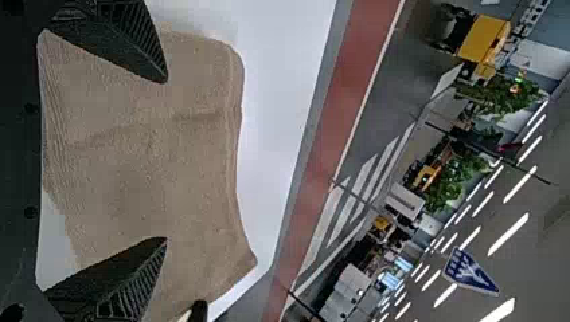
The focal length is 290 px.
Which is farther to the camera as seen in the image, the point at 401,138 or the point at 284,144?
the point at 401,138

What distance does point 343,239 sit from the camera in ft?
21.095

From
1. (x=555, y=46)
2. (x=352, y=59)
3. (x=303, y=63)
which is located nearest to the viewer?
(x=303, y=63)

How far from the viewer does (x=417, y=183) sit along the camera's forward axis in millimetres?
8320

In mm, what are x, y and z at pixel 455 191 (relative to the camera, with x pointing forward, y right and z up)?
(9809, 5758, -1068)

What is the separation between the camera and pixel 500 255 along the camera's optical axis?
5303 millimetres

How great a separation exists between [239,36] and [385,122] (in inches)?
166.82

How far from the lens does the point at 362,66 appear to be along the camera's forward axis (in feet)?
8.885

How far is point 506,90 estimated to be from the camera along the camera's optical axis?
731.2 centimetres

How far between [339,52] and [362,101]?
1.003m

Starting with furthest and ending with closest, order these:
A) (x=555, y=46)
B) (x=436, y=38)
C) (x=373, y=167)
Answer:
(x=555, y=46), (x=373, y=167), (x=436, y=38)

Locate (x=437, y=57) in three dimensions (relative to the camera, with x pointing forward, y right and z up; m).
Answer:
(4.656, 2.454, 1.661)

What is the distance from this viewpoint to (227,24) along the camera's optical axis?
31.1 centimetres

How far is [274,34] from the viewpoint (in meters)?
0.369

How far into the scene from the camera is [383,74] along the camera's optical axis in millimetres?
3233

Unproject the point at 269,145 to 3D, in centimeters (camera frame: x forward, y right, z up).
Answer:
(50.0, -2.7, 2.4)

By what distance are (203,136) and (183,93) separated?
0.064 meters

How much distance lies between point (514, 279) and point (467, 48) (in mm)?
3468

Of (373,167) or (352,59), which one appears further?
(373,167)

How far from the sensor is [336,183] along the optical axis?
154.68 inches

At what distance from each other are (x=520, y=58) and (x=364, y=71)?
39.236ft

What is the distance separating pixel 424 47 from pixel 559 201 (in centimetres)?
347.2

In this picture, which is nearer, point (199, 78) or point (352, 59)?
point (199, 78)
